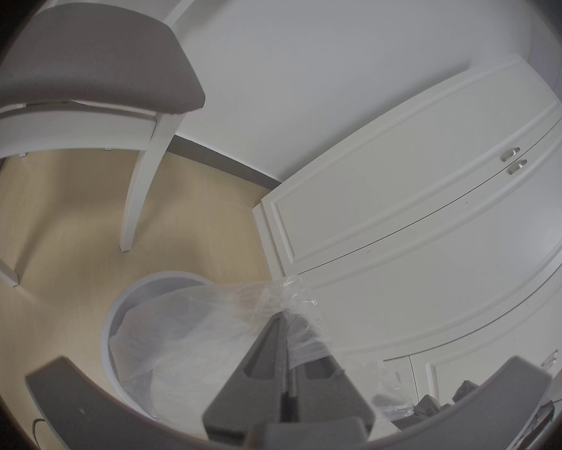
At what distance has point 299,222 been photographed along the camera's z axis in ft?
2.143

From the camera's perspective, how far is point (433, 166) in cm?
36.2

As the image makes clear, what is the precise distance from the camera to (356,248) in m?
0.504

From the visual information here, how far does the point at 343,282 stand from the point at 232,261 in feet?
1.342

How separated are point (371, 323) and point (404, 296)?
0.142 meters

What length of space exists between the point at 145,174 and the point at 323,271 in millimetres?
565

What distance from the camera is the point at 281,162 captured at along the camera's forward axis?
0.953 m

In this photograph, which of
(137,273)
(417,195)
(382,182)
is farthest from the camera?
(382,182)

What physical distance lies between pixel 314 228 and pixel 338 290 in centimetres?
23.9

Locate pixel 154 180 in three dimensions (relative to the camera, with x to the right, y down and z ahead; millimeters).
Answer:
(-441, -155, 483)

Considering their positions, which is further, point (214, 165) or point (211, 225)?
point (214, 165)

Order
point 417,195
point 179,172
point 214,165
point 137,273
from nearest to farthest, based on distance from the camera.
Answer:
point 137,273, point 417,195, point 179,172, point 214,165

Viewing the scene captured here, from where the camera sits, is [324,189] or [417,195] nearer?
[417,195]

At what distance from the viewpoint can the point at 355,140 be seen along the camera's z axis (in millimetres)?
529

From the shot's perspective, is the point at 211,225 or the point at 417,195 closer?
the point at 417,195

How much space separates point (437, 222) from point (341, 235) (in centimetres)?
30.5

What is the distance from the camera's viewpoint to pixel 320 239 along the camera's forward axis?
58.9 centimetres

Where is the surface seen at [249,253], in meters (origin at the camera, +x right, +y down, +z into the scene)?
(-0.136, 0.122, 0.694)

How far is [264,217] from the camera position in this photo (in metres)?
0.787

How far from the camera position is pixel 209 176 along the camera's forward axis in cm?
70.5

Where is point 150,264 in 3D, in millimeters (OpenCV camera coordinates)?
(-361, 107, 376)

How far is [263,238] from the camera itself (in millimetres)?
781

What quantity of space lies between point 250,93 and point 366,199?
0.581m
